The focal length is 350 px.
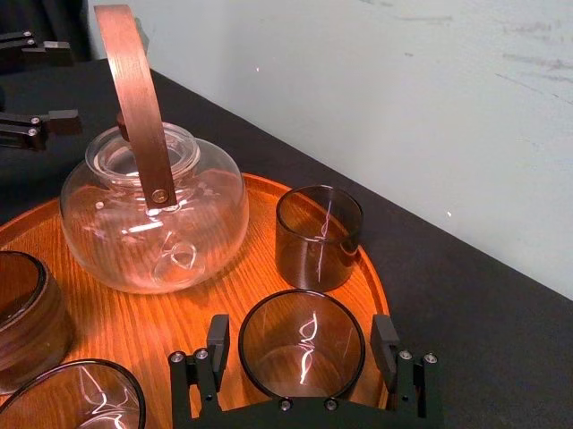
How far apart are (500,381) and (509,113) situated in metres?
0.195

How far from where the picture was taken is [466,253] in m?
0.321

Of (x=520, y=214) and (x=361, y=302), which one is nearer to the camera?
(x=361, y=302)

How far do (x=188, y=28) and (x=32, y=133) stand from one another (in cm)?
38.2

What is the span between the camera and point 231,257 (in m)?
0.283

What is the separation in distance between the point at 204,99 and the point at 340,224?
15.29 inches

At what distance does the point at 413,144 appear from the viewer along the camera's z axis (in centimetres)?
34.0

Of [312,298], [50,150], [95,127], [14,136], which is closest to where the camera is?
[312,298]

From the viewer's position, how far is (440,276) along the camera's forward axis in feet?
0.982

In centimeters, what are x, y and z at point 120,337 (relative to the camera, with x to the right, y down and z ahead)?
(-11.6, 8.1, 24.1)

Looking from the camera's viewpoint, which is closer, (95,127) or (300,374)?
(300,374)

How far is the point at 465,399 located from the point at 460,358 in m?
0.028

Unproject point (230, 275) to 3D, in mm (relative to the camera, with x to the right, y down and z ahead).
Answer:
(-47, 45, 287)

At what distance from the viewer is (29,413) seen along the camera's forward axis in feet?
0.530

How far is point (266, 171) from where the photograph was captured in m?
0.415

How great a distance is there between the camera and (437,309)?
273mm

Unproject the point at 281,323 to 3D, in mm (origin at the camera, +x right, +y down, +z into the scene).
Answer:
(-4, 60, 205)

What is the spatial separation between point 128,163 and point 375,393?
22.0cm

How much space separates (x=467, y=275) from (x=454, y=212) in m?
0.066

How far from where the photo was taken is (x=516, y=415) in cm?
21.5

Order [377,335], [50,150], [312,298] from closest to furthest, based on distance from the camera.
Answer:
1. [377,335]
2. [312,298]
3. [50,150]

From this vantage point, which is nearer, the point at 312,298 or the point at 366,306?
the point at 312,298

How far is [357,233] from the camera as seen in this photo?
0.254 m
